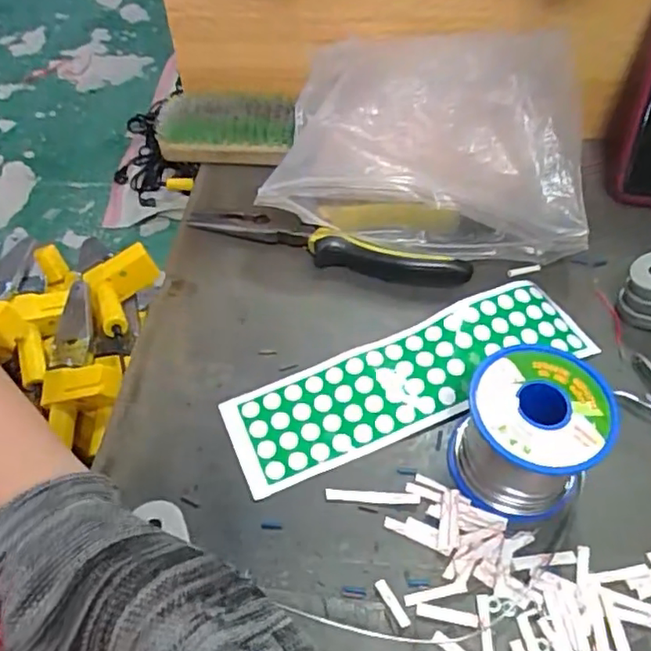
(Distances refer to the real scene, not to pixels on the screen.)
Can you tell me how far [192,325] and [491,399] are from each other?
0.192m

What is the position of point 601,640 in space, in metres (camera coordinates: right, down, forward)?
(0.124, 0.142, 0.274)

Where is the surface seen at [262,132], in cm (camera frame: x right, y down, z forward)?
(-4.8, -14.6, 46.2)

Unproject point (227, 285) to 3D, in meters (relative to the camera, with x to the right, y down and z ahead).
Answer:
(-0.065, -0.026, 0.404)

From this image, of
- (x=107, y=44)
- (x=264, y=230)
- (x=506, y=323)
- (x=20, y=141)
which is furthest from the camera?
(x=107, y=44)

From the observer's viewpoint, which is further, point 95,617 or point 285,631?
point 285,631

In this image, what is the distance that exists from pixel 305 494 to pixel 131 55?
7.352ft

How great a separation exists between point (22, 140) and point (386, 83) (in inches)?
71.43

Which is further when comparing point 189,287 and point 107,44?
point 107,44

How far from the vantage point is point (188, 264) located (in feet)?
1.371

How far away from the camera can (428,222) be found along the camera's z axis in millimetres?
405

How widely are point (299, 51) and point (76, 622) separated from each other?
400mm

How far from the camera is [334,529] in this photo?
30.7cm

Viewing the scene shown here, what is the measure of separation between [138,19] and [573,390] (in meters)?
2.544

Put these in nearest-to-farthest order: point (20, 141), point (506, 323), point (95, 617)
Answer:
point (95, 617)
point (506, 323)
point (20, 141)

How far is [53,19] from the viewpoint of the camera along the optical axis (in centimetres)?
241.1

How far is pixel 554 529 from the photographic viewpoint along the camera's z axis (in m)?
0.305

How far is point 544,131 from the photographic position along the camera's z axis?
0.396 m

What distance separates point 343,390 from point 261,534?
9.1cm

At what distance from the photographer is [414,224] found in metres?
0.407

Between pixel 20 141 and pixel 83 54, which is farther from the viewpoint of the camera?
pixel 83 54

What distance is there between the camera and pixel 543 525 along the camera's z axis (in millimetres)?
306

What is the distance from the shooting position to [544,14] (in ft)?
1.390
